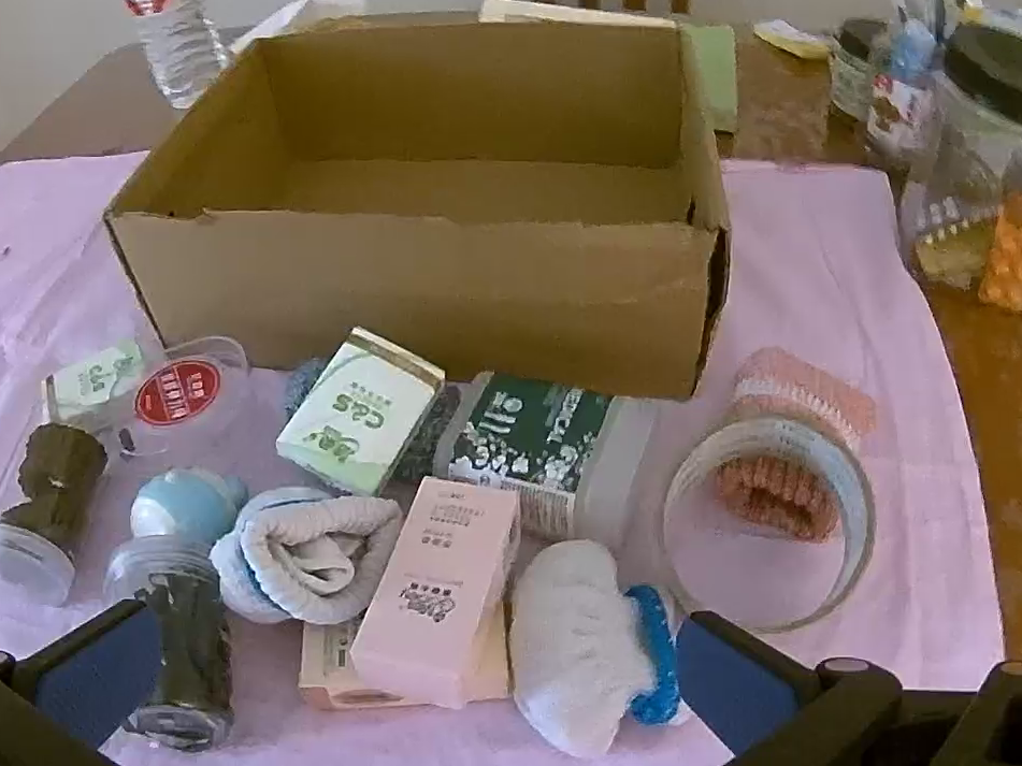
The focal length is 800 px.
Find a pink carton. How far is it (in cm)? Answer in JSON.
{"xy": [443, 592], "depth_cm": 27.1}
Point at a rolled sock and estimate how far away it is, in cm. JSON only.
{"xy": [583, 646], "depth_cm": 26.7}
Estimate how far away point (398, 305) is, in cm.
36.8
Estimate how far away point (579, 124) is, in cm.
49.7
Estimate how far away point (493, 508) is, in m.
0.293
